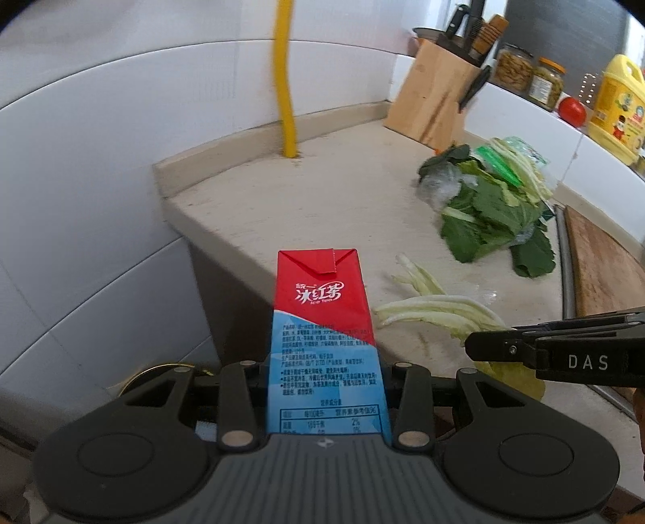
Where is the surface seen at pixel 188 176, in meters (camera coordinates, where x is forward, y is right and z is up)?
(0.308, -0.157, 0.119)

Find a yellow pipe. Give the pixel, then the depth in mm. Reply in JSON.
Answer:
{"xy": [286, 101], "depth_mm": 346}

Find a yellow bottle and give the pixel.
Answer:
(617, 109)

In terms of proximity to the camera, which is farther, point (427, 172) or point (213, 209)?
point (427, 172)

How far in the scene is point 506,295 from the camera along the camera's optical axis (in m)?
0.260

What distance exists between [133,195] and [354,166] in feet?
0.950

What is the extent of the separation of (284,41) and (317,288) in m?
0.349

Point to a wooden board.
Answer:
(605, 262)

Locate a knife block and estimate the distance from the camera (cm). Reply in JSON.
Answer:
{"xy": [431, 101], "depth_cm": 46.1}

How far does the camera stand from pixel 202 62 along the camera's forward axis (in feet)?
0.796

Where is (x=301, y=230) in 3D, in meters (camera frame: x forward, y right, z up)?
(0.282, -0.022, 0.046)

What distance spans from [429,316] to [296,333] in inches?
4.32

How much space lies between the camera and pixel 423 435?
0.060 meters

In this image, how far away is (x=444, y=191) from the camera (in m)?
0.322

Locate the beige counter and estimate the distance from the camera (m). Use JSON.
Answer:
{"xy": [323, 202], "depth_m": 0.321}

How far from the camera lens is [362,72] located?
1.568 feet

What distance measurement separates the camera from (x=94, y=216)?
0.788ft

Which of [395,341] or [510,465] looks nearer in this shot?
[510,465]

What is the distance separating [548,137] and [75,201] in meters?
0.773

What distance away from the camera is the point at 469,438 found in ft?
0.187

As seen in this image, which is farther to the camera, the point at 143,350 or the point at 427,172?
the point at 143,350

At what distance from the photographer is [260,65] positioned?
307mm
